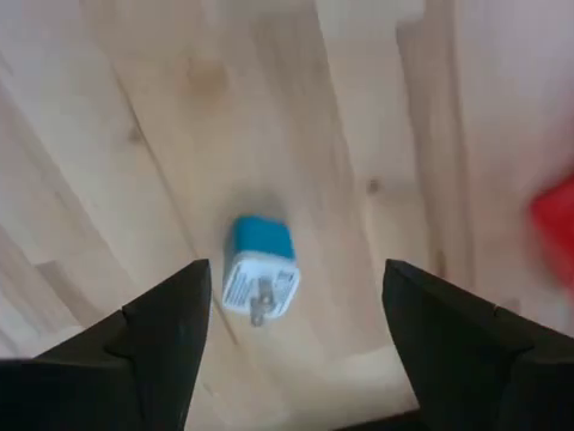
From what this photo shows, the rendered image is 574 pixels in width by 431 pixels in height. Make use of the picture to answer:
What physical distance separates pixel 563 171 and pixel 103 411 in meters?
0.244

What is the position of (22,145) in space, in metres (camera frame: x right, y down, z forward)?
(-0.123, -0.032, 0.173)

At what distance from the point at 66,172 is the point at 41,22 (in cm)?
6.7

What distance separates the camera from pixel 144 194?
19.4 cm

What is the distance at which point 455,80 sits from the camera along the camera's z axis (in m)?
0.180

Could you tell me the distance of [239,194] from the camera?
0.200m

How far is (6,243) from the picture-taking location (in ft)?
0.658

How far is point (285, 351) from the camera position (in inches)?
10.75

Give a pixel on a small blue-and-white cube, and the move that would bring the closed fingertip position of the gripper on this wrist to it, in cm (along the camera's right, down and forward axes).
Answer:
[261, 269], offset (-1.7, 0.8, 7.3)

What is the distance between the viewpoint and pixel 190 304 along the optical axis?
0.267 feet

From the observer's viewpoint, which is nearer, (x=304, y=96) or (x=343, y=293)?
(x=304, y=96)

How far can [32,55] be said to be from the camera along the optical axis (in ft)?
0.505

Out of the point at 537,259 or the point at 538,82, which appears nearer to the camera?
the point at 538,82

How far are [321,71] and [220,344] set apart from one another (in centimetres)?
18.5

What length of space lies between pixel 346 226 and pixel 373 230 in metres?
0.016

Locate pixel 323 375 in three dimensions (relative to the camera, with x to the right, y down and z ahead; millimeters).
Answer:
(27, 119, 293)

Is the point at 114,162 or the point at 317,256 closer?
the point at 114,162

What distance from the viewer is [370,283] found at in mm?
245
